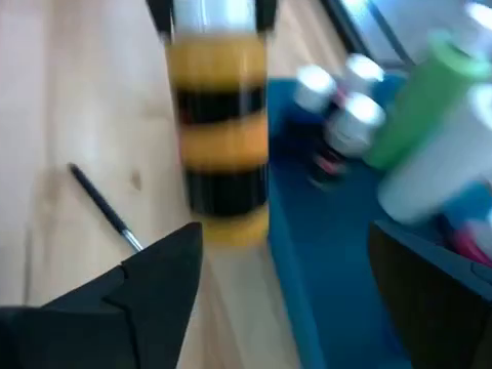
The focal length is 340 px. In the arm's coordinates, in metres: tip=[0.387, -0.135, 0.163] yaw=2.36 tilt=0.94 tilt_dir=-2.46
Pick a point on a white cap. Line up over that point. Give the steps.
White cap: pixel (203, 15)
Where the gripper would land: (243, 328)
Error right in the picture ≈ -0.033 m
Error up in the picture ≈ 0.046 m
Picture right, in the arm's axes = (cos(yaw), sin(yaw)) = (cos(2.36), sin(2.36)) = (-0.710, 0.704)
Picture up, in the arm's axes = (-sin(yaw), cos(yaw)) = (-0.704, -0.710)
Move = error right × picture right + error up × picture up = -0.033 × (-0.710, 0.704) + 0.046 × (-0.704, -0.710) = (-0.009, -0.056) m
New position = tip + move = (0.387, -0.135) + (-0.009, -0.056) = (0.378, -0.191) m
Length of the move = √((-0.009)² + (-0.056)²) = 0.057 m
Already lined up (within 0.02 m)? 0.057 ≥ 0.02, so no
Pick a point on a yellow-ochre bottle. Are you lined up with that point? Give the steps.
Yellow-ochre bottle: pixel (216, 55)
Where the gripper would land: (243, 328)
Error right in the picture ≈ -0.029 m
Error up in the picture ≈ 0.038 m
Picture right, in the arm's axes = (cos(yaw), sin(yaw)) = (cos(2.36), sin(2.36)) = (-0.710, 0.704)
Picture up, in the arm's axes = (-sin(yaw), cos(yaw)) = (-0.704, -0.710)
Move = error right × picture right + error up × picture up = -0.029 × (-0.710, 0.704) + 0.038 × (-0.704, -0.710) = (-0.006, -0.047) m
New position = tip + move = (0.387, -0.135) + (-0.006, -0.047) = (0.381, -0.182) m
Length of the move = √((-0.006)² + (-0.047)²) = 0.047 m
Lined up (within 0.02 m)? 0.047 ≥ 0.02, so no
